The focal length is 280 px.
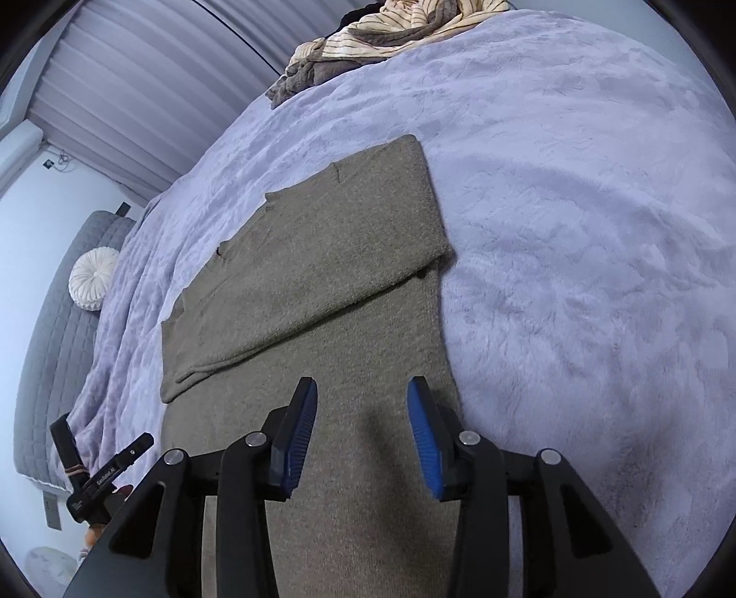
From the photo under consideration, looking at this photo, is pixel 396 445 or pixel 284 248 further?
pixel 284 248

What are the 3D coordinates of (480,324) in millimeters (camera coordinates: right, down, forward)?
(63, 6, 141)

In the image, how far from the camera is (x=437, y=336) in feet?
0.486

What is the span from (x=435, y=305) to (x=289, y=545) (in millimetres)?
182

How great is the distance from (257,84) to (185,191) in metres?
0.859

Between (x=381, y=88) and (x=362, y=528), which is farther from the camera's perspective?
(x=381, y=88)

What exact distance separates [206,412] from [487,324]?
27.4 centimetres

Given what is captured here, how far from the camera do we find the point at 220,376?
0.264 meters

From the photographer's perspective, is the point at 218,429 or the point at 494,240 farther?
the point at 218,429

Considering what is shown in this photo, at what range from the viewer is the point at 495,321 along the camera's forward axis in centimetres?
13.6

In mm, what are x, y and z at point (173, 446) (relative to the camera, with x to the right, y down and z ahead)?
(-245, 175, 278)

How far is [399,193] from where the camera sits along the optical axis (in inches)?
8.37

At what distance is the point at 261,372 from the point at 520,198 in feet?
0.766

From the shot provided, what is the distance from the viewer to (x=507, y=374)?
12.1 cm

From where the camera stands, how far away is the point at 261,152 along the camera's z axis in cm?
44.8

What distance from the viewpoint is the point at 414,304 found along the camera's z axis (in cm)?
16.4

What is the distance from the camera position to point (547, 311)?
0.395ft

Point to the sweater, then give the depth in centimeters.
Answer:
(313, 285), 22.2 centimeters
